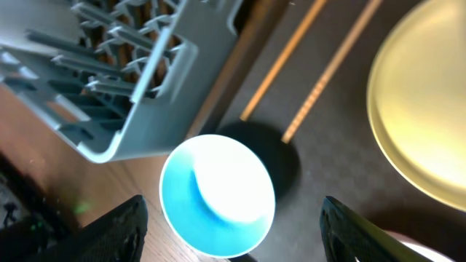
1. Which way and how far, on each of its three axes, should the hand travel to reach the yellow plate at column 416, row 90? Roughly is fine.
right by 16 centimetres, then up by 2 centimetres, then forward by 13 centimetres
